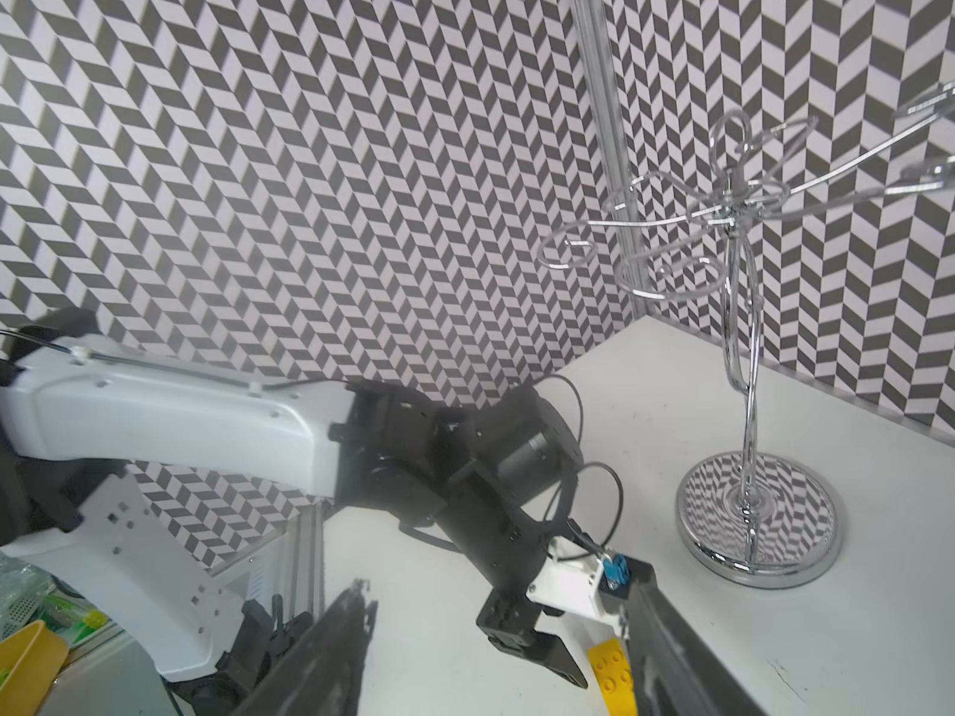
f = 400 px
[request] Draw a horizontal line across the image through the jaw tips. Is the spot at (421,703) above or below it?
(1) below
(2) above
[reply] (1) below
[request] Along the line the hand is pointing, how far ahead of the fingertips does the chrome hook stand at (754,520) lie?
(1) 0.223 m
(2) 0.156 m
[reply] (1) 0.223 m
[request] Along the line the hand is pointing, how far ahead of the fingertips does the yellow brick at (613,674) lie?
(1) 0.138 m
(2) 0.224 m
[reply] (1) 0.138 m
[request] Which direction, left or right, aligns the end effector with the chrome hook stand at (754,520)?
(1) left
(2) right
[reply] (2) right
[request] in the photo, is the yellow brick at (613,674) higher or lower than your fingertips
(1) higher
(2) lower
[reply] (2) lower
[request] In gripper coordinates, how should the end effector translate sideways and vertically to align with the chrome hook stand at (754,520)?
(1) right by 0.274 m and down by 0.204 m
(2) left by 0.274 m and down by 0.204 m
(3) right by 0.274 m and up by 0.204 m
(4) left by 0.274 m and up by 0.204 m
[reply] (1) right by 0.274 m and down by 0.204 m
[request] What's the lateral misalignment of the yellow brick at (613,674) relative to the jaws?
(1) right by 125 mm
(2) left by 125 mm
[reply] (1) right by 125 mm
